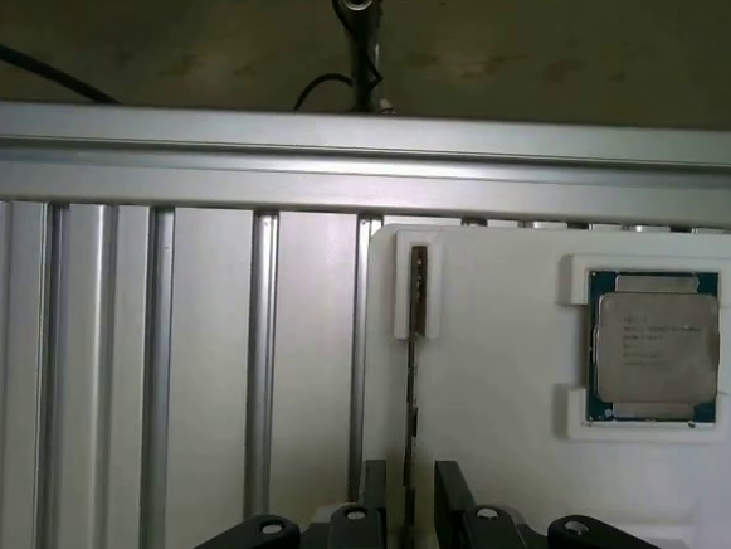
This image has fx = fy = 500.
**What is the Euclidean distance between the processor at (653,348) and the white holder at (580,431)?**
around 3.8 centimeters

**How far is the ram at (418,290) from where the picture was taken?**
around 15.7 centimeters

**Need depth of the processor at (653,348) from the camera.**
around 16.4 centimeters

**How far is the white holder at (580,431) from me, looking through this camera?**
around 16.9 centimeters

**Need the closer of pixel (418,239) and pixel (558,110) to the camera.**
pixel (418,239)

**Estimate the true distance between pixel (558,110) and the ram at (418,290).**
around 103.6 centimeters

**Of pixel (462,365) and pixel (437,97), is the latter farther from the camera? Yes or no?**
yes

